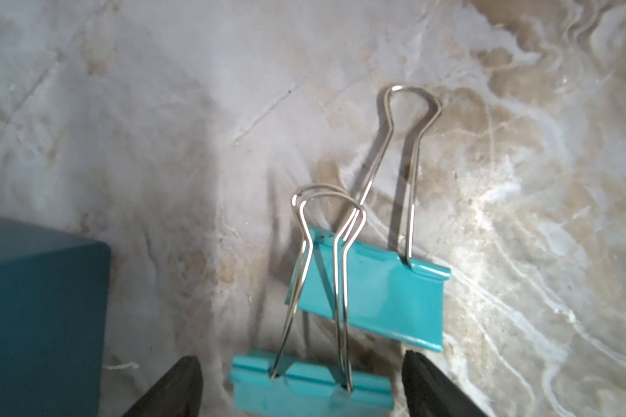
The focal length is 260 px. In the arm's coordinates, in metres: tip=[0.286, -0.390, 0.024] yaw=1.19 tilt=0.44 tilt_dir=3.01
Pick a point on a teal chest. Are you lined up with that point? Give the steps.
Teal chest: at (14, 319)
Going straight down, the gripper lands at: (302, 367)
Offset right in the image ≈ -0.078 m
Offset up in the image ≈ 0.025 m
Image right, in the arm's axes = (cos(yaw), sin(yaw)) = (cos(1.19), sin(1.19)) = (0.372, 0.928)
Image up, in the arm's axes = (-sin(yaw), cos(yaw)) = (-0.928, 0.372)
Move = offset right × image right + offset up × image up = -0.078 × (0.372, 0.928) + 0.025 × (-0.928, 0.372) = (-0.052, -0.063) m
Target = tip + move = (0.286, -0.390) + (-0.052, -0.063) = (0.234, -0.453) m
Length of the move = √((-0.052)² + (-0.063)²) = 0.082 m
Lined up (within 0.02 m)? 0.082 ≥ 0.02, so no
